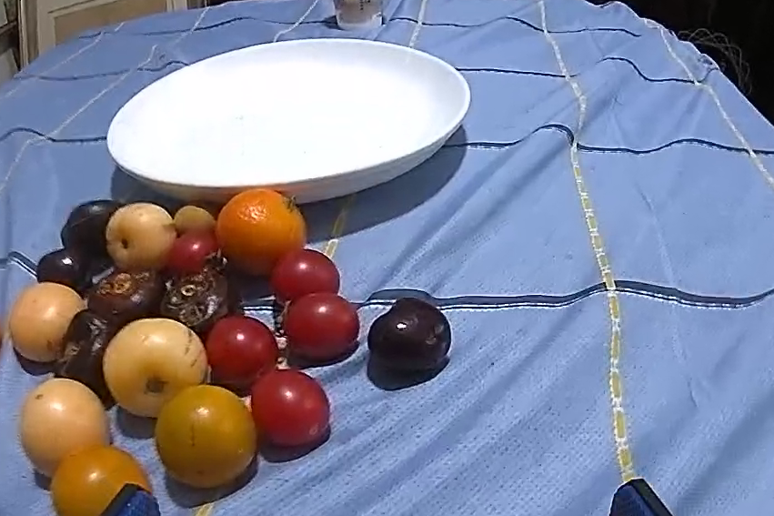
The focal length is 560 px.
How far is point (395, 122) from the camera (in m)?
0.38
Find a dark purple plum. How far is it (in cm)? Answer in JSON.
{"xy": [408, 336], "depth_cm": 22.4}
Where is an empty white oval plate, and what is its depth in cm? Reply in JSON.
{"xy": [167, 111], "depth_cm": 39.5}
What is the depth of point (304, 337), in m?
0.23
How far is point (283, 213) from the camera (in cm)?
26.3
